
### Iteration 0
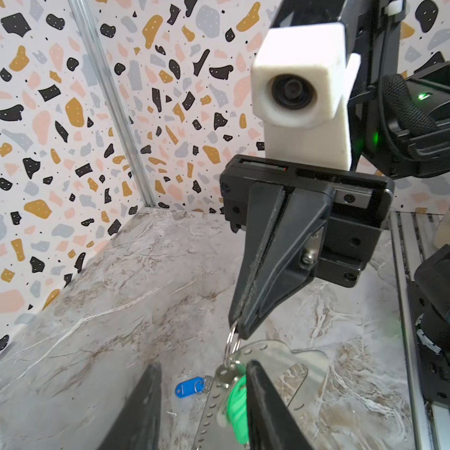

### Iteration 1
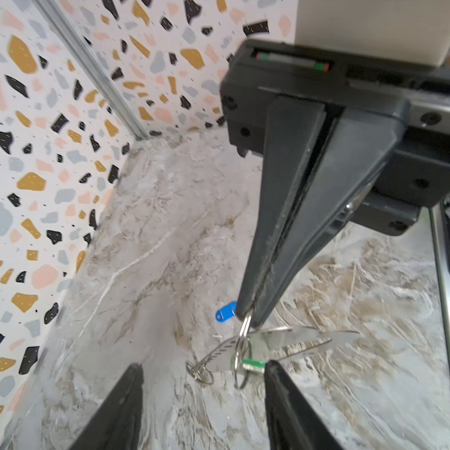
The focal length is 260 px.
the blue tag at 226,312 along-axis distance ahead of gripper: 28.9 cm.
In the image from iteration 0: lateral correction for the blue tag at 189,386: 1.7 cm to the left.
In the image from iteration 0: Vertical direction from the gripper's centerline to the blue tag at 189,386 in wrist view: Down.
